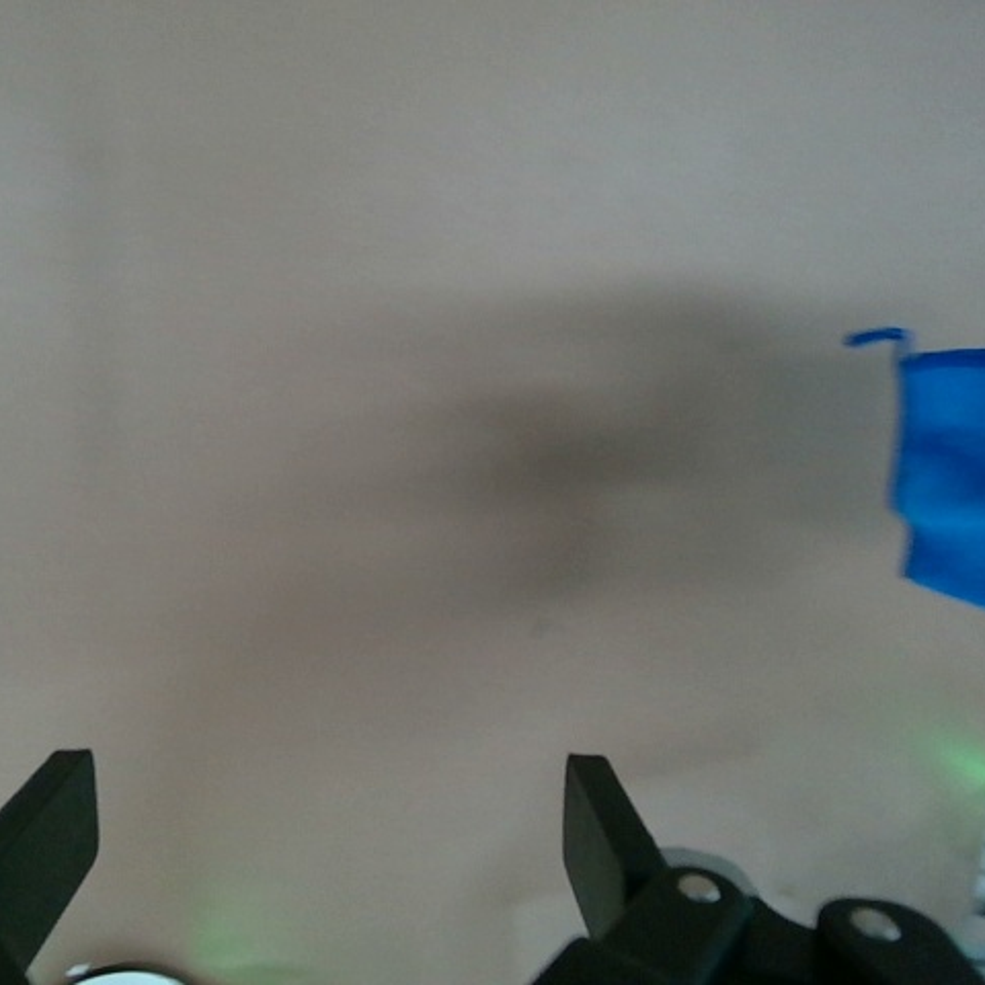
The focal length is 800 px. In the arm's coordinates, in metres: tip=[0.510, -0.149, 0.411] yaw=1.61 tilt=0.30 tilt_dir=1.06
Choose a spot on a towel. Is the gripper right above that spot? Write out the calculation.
Towel: pixel (965, 477)
Spot straight below the gripper: (210, 451)
Offset right in the image ≈ 0.396 m
Offset up in the image ≈ 0.001 m
Image right, in the arm's axes = (cos(yaw), sin(yaw)) = (cos(1.61), sin(1.61)) = (-0.039, 0.999)
Image up, in the arm's axes = (-sin(yaw), cos(yaw)) = (-0.999, -0.039)
Move = offset right × image right + offset up × image up = 0.396 × (-0.039, 0.999) + 0.001 × (-0.999, -0.039) = (-0.016, 0.396) m
Goal = tip + move = (0.510, -0.149) + (-0.016, 0.396) = (0.494, 0.247) m
Distance to move = √((-0.016)² + 0.396²) = 0.396 m
Lined up (within 0.02 m)? 0.396 ≥ 0.02, so no
